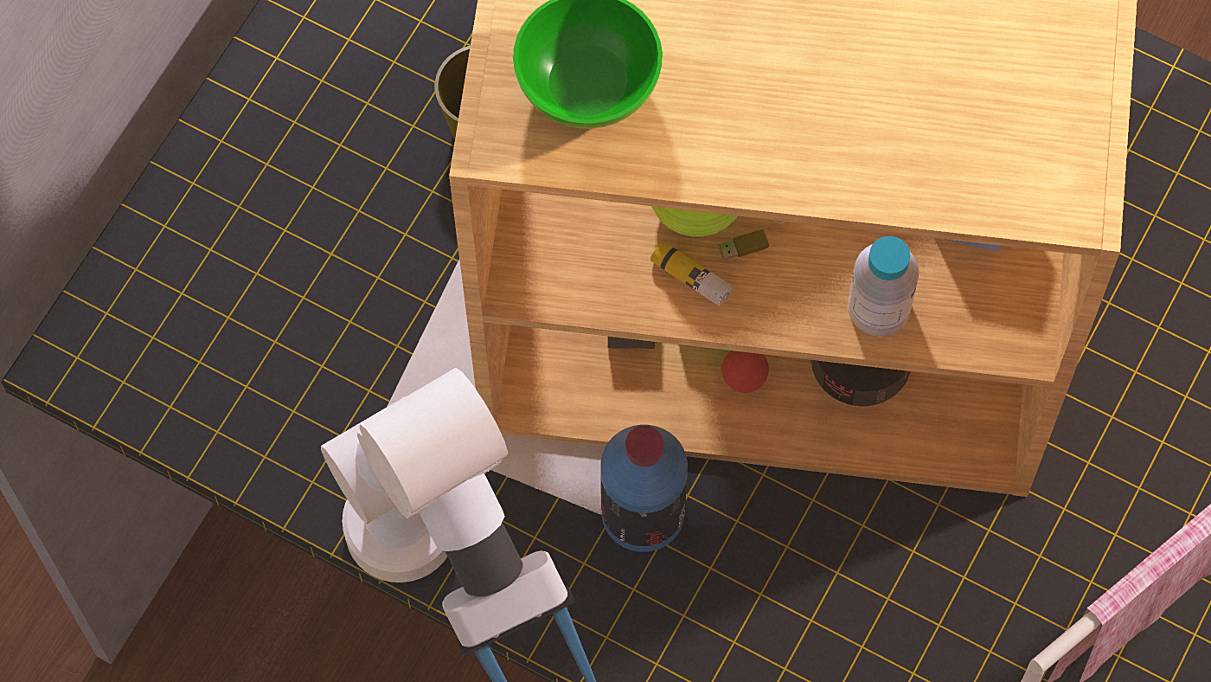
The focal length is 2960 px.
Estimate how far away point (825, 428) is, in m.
2.50
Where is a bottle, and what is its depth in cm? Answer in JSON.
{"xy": [883, 286], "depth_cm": 219.2}
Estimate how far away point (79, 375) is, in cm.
253.2
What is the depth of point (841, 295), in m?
2.28
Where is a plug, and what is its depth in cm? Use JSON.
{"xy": [744, 245], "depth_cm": 228.3}
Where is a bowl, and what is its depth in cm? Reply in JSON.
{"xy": [587, 61], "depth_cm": 207.5}
